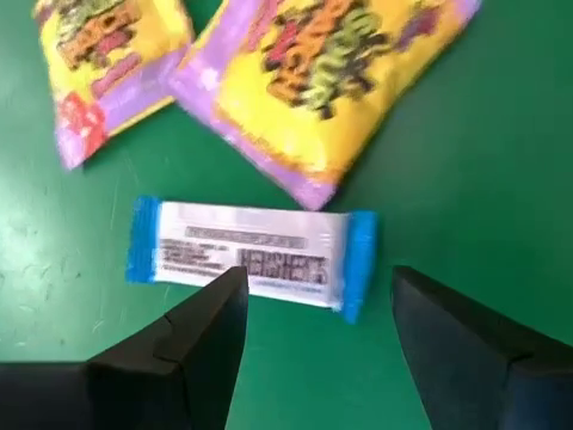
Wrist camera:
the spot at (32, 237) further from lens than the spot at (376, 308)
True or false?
true
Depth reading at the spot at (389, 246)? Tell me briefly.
Relative to the camera, the spot at (389, 246) sits at a depth of 0.122 metres.
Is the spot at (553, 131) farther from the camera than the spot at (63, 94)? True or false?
false
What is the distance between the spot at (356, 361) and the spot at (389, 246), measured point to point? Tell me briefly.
The real-world distance between the spot at (356, 361) and the spot at (389, 246) is approximately 0.038 metres.
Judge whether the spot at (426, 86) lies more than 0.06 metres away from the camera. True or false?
true
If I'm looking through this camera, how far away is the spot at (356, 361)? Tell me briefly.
The distance between the lens and the spot at (356, 361) is 0.124 metres.
